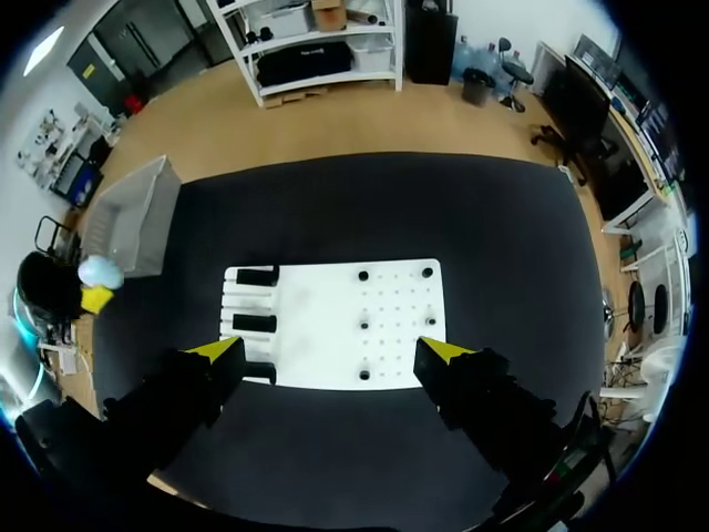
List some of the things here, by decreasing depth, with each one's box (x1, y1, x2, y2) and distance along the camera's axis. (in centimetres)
- white metal shelf: [259, 70, 395, 96]; 138.5 cm
- black trash can: [463, 68, 495, 108]; 112.0 cm
- white pegboard: [219, 259, 445, 390]; 27.4 cm

